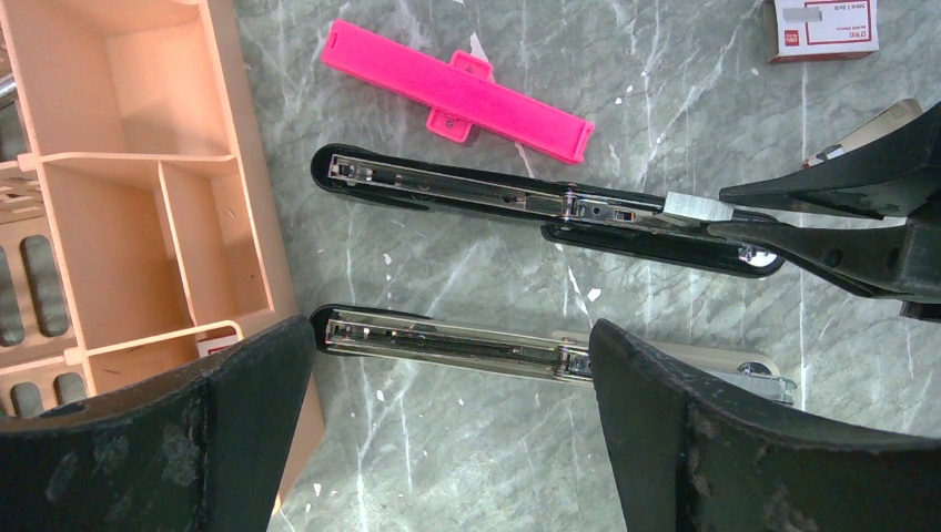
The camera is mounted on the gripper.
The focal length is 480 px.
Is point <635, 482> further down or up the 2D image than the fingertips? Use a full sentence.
Point <635, 482> is further down in the 2D image.
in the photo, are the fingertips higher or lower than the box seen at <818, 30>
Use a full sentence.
The fingertips are lower in the photo.
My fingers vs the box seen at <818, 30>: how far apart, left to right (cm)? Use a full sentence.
Relative to the jaws, the side-to-side position of the box seen at <818, 30> is 22.2 centimeters right.
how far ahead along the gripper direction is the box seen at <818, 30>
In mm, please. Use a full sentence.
The forward offset of the box seen at <818, 30> from the gripper's fingertips along the gripper's pointing direction is 224 millimeters.
